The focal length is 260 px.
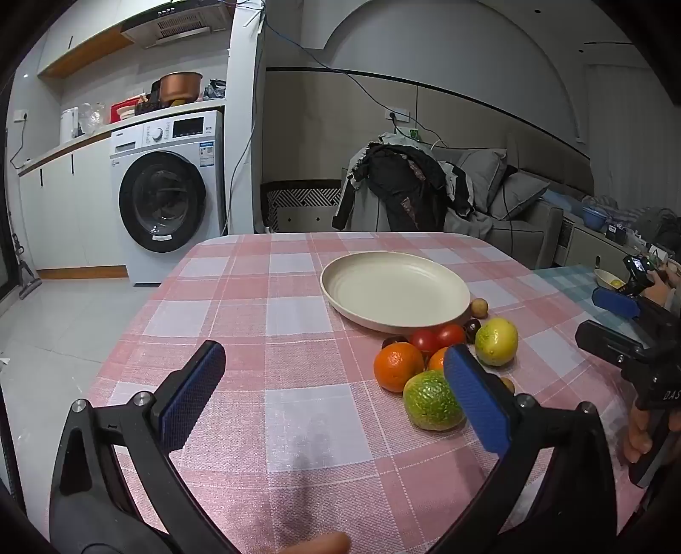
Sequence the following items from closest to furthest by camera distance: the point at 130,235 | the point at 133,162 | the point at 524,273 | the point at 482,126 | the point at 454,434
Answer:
the point at 454,434 < the point at 524,273 < the point at 133,162 < the point at 130,235 < the point at 482,126

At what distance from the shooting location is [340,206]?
4.529 ft

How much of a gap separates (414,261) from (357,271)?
9.5cm

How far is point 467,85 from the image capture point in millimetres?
1493

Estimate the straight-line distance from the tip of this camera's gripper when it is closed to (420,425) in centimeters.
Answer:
10.5

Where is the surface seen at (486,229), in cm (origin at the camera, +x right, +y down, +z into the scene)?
(74.6, -18.5, 111.6)

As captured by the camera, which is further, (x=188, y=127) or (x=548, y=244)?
(x=548, y=244)

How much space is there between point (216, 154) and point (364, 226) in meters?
0.755

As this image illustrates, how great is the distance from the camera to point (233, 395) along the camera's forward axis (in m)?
0.191

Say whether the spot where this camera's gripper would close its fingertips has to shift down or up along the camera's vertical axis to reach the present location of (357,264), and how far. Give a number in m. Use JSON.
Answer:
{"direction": "up", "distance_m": 0.039}

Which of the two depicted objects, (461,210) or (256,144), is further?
(256,144)

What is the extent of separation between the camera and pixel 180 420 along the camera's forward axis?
2.52 inches

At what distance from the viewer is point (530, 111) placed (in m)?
1.620

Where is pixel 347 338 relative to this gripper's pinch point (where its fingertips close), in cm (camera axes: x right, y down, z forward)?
(1.5, 4.0, 14.0)

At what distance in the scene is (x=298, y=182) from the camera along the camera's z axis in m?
1.625

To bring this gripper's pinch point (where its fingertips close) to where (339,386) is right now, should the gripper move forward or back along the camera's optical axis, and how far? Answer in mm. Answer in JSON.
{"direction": "forward", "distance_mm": 79}

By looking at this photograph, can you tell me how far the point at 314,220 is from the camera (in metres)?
1.752

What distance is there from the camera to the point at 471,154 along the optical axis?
137.1 cm

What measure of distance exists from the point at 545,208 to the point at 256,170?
1.747 metres

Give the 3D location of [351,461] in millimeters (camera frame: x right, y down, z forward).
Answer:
(13, 133, 144)

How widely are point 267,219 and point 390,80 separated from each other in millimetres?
1276

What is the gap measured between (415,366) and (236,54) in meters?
1.300

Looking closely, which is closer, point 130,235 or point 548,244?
point 130,235

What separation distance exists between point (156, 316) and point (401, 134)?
1.735 meters

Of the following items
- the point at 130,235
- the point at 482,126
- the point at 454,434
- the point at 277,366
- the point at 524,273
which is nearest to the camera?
the point at 454,434

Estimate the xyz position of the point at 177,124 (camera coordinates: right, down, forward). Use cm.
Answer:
(-68.1, -62.6, 87.5)

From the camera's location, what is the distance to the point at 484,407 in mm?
65
